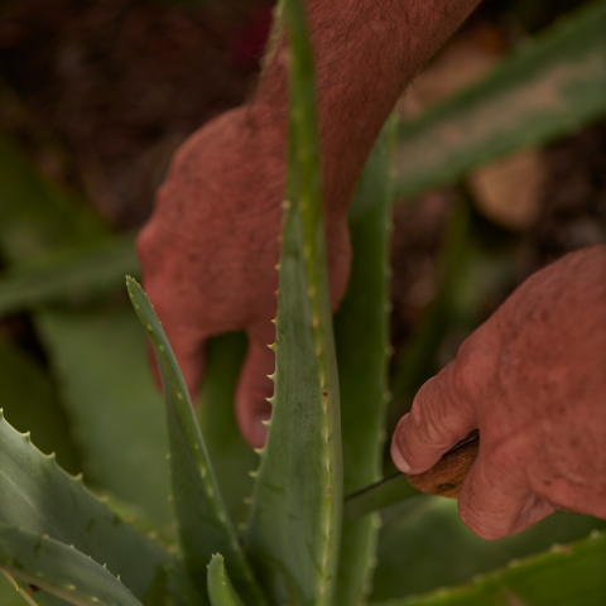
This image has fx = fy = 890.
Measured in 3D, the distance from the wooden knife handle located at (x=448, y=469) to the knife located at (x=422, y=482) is 0.02m.
